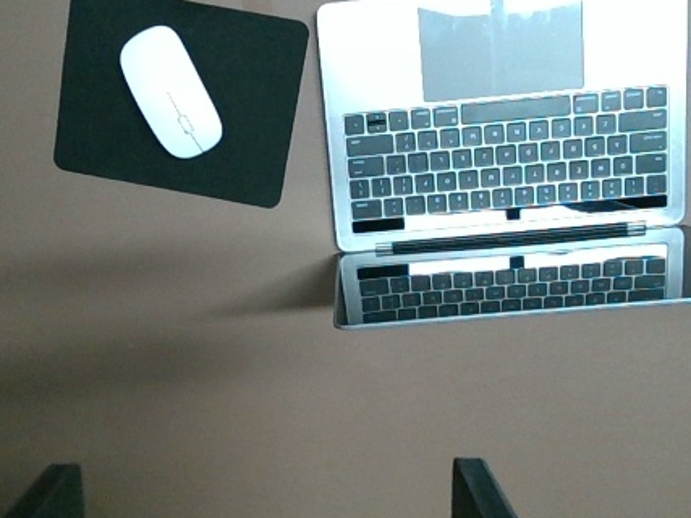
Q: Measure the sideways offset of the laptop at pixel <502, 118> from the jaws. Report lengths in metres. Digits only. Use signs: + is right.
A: 0.171
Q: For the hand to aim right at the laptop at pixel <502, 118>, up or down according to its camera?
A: up
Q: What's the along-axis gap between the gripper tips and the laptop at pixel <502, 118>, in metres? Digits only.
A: 0.377
